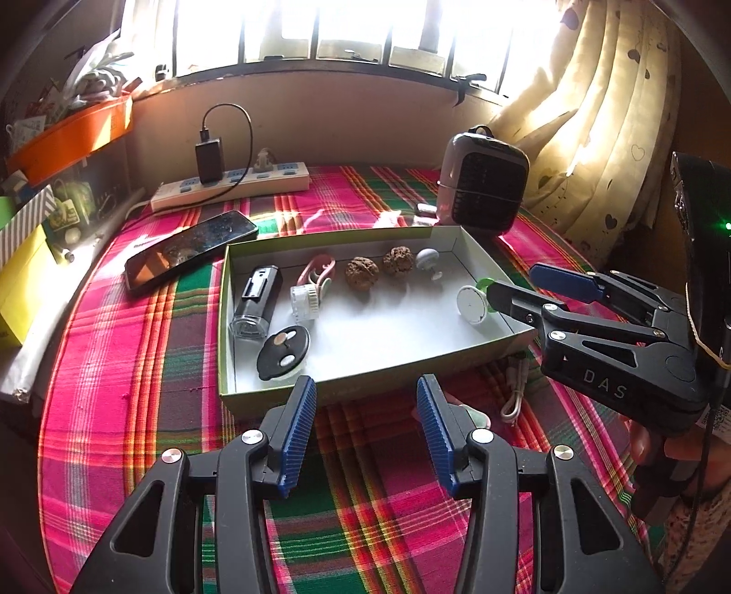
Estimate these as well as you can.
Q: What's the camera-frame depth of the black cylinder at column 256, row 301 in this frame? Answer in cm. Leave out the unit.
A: 19.7
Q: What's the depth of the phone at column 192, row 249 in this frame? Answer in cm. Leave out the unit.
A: 25.4
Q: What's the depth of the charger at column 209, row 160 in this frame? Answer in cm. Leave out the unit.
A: 32.5
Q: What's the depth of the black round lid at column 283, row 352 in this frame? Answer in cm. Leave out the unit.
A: 17.3
